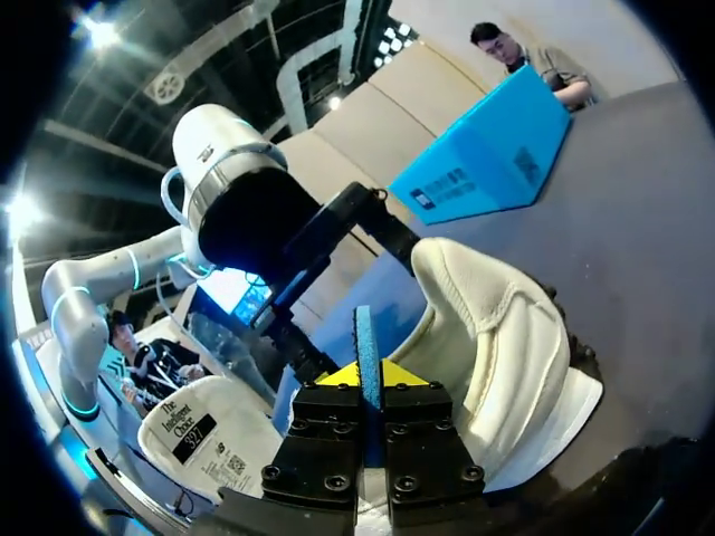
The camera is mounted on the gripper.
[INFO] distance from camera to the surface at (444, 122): 196.5 centimetres
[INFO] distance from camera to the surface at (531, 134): 23.8 centimetres
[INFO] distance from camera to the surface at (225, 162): 9.4 centimetres
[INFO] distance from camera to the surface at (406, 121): 200.6 centimetres
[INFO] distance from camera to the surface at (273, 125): 415.5 centimetres
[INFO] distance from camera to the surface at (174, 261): 44.3 centimetres
